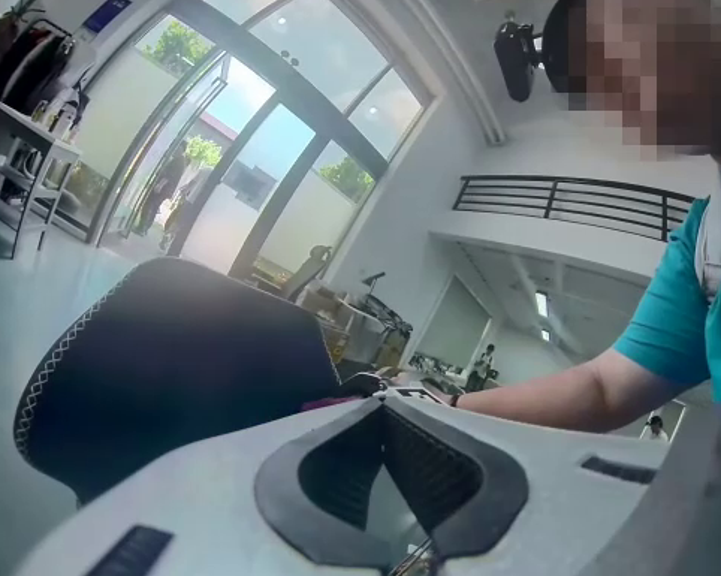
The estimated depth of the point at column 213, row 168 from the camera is 2.02 m.
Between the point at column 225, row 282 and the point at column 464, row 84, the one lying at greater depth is the point at column 464, row 84.
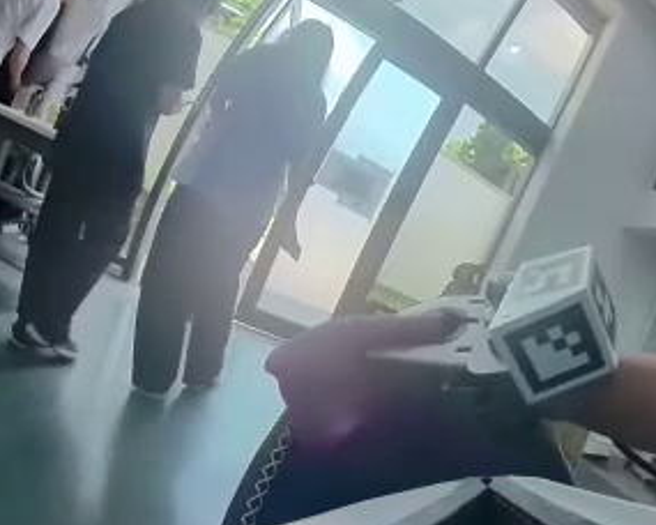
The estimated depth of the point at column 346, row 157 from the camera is 2.73 m.
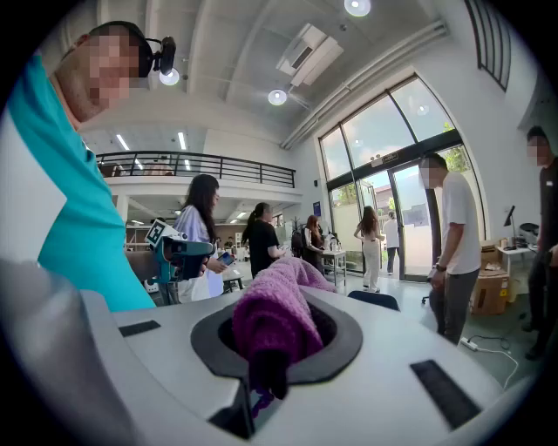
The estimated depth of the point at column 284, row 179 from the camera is 4.61 m.
